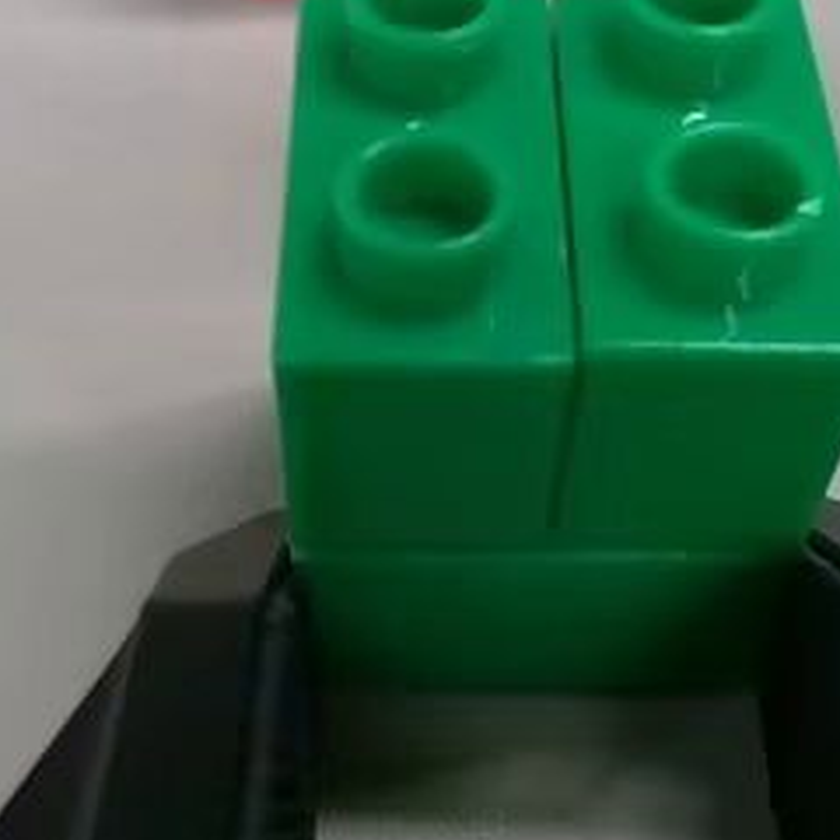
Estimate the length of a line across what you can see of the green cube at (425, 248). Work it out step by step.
True size ≈ 1.6 cm
Endpoints: (285, 248), (565, 248)
Size in pixels = 565 − 285 = 280 px
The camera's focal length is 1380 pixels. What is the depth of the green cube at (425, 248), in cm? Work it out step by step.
Depth = focal length × true size ÷ size in pixels = 1380 × 1.6 ÷ 280 = 7.9 cm
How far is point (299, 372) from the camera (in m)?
0.07
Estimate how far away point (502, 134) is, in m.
0.08
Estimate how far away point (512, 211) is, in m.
0.08
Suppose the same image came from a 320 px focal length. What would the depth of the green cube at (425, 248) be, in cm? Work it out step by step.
Depth = focal length × true size ÷ size in pixels = 320 × 1.6 ÷ 280 = 1.8 cm
